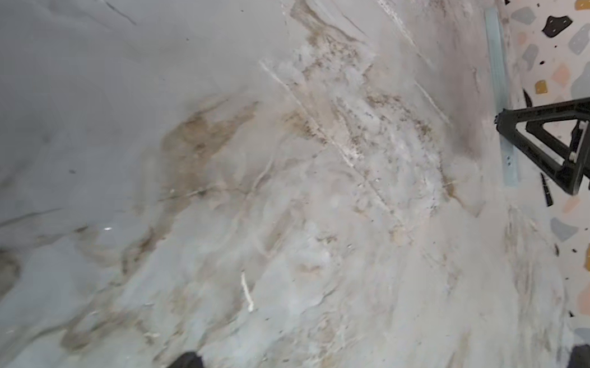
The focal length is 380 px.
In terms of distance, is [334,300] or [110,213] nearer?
[110,213]

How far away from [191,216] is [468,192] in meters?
0.27

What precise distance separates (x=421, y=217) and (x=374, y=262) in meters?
0.07

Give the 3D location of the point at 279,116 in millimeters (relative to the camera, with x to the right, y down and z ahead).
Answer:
(-7, -37, 227)

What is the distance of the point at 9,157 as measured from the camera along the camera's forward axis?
15.8cm

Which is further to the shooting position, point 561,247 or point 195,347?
point 561,247

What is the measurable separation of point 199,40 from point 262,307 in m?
0.13

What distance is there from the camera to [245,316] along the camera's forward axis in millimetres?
200

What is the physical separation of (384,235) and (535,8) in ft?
1.69

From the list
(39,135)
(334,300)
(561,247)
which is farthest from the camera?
(561,247)

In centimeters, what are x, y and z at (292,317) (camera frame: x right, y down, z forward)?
(0.1, 6.8, 21.4)

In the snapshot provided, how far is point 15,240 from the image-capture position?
0.16 m

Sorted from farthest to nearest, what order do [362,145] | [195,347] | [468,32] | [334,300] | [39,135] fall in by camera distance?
[468,32] > [362,145] > [334,300] > [195,347] > [39,135]

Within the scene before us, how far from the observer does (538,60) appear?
537 mm

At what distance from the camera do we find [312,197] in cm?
23.4

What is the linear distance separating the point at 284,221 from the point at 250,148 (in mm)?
42

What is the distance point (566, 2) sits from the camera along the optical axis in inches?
19.46

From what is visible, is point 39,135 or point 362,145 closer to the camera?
point 39,135

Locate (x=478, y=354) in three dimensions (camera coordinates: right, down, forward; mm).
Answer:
(166, 145, 320)

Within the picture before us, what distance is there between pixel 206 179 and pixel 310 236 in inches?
2.67

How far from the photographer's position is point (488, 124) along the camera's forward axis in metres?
0.40

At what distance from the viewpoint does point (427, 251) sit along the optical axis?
29.5 centimetres

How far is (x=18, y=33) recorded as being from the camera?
0.540 ft
